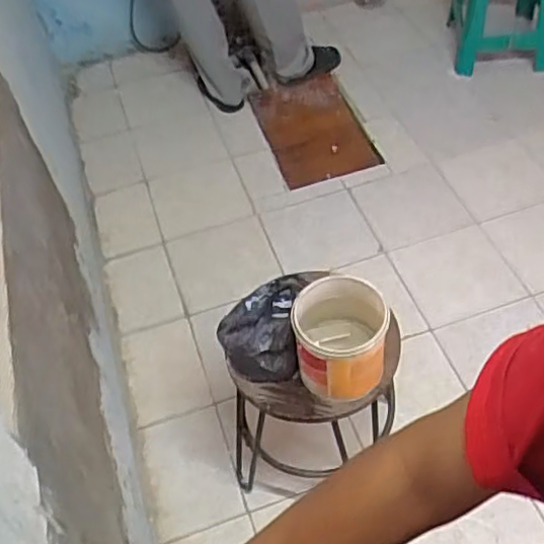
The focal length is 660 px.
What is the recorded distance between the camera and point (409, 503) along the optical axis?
456 millimetres

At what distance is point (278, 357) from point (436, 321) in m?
0.74

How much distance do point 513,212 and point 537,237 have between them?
11.5 cm

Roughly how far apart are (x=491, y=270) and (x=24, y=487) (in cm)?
142.2

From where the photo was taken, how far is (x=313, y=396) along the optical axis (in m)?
1.13

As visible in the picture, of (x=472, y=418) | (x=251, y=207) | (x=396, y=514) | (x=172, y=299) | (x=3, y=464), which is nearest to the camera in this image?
(x=472, y=418)

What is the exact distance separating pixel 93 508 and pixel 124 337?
815 millimetres

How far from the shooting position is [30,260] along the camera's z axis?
1.24 metres

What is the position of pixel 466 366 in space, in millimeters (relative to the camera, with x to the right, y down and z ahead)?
(513, 248, 1714)

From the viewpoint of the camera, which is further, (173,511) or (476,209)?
(476,209)

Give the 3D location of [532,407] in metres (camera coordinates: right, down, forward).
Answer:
(0.136, 0.071, 0.336)

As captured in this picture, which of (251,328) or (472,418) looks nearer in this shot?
(472,418)

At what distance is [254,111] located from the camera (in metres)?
2.42

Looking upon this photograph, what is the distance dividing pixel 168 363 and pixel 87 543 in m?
0.84

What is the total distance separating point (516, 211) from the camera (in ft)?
6.58

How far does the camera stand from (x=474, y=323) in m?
1.74

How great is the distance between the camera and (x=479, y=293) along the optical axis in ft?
5.96

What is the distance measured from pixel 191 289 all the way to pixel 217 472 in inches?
29.20

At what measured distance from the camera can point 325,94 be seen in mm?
2764

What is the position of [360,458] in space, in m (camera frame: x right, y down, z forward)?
(0.064, 0.136, 0.474)

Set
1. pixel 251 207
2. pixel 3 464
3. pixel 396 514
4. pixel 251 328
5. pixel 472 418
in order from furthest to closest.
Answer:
pixel 251 207 → pixel 251 328 → pixel 3 464 → pixel 396 514 → pixel 472 418

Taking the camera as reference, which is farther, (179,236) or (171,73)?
(171,73)

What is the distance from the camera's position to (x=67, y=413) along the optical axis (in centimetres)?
111.6
